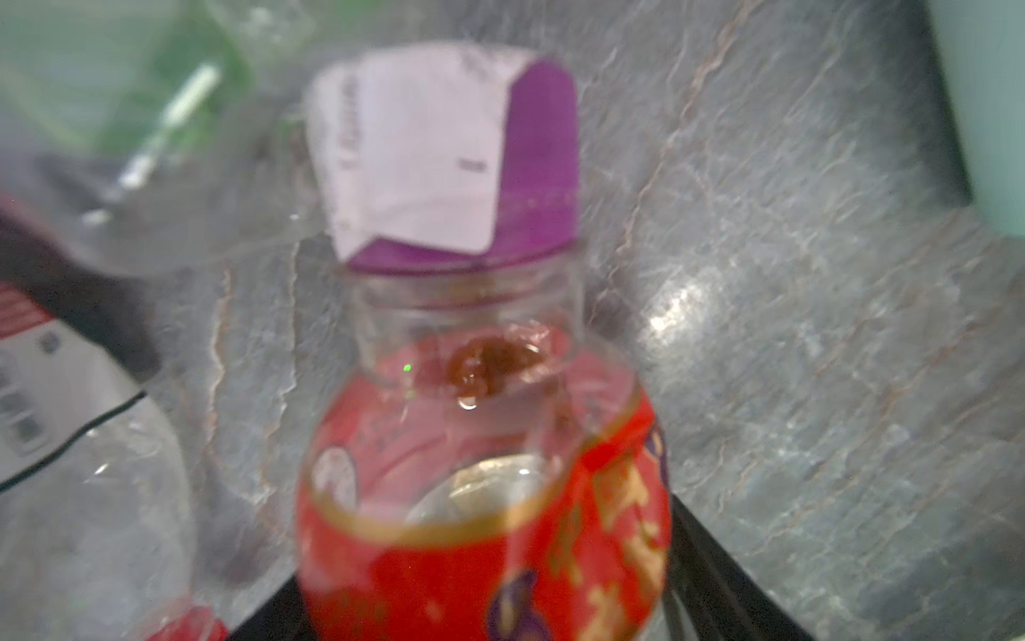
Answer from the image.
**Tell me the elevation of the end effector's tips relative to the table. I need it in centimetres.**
I'd estimate 1.7 cm.

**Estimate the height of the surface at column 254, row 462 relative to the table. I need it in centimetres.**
It's 0.0 cm up.

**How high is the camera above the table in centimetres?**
It's 9.0 cm up.

